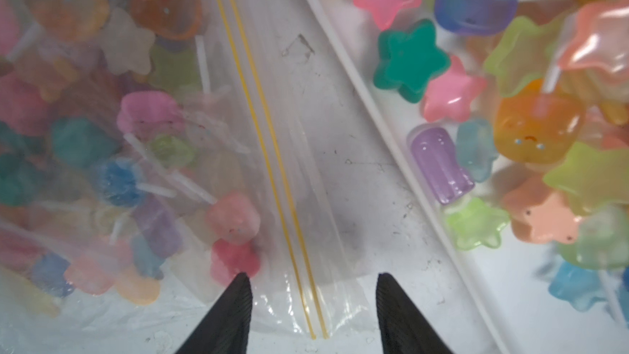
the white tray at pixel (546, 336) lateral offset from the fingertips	0.101 m to the right
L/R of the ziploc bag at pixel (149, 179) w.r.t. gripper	Left
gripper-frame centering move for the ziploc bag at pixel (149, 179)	0.075 m to the left, 0.029 m up
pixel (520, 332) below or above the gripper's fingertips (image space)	Below
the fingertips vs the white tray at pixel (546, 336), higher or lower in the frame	Higher
